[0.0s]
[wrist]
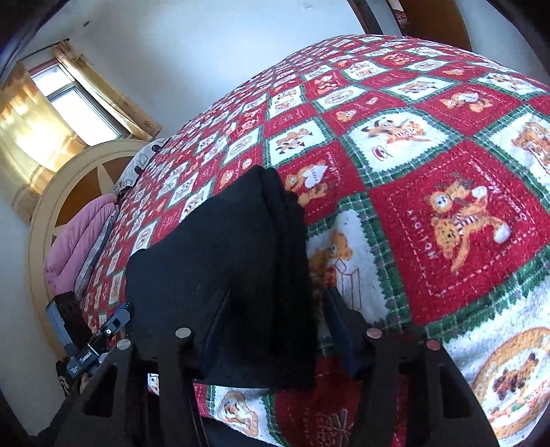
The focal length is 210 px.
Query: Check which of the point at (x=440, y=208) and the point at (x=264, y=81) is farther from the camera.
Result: the point at (x=264, y=81)
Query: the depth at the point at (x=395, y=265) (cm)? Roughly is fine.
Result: 10 cm
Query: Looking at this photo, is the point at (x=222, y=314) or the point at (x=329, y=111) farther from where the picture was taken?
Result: the point at (x=329, y=111)
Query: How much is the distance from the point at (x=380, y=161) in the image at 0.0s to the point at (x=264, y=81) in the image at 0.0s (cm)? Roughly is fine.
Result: 87 cm
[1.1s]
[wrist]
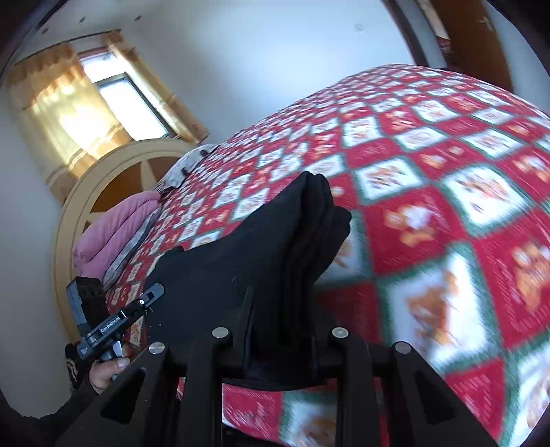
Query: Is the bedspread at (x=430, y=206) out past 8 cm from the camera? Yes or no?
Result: yes
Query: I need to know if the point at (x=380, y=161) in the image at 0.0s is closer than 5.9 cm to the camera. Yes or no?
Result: no
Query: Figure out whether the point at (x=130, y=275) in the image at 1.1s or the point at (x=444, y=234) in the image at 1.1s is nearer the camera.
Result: the point at (x=444, y=234) in the image at 1.1s
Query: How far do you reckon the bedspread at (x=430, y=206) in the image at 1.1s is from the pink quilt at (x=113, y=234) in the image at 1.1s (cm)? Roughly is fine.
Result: 102 cm
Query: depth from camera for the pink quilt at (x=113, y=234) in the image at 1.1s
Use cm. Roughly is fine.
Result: 72 cm
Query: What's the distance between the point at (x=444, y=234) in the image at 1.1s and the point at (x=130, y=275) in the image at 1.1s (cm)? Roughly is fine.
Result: 80 cm
